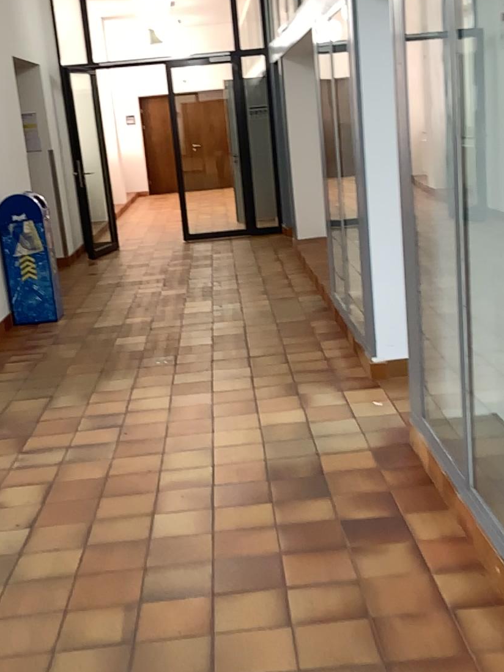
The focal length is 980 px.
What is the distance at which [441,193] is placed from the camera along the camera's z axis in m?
4.12

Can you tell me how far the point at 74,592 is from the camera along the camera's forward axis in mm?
3395

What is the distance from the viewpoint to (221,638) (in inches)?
119

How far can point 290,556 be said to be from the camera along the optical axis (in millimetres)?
3534

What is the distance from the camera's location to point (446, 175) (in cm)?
409

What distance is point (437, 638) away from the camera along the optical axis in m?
2.90

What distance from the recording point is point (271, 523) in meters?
3.82

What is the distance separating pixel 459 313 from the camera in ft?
14.5
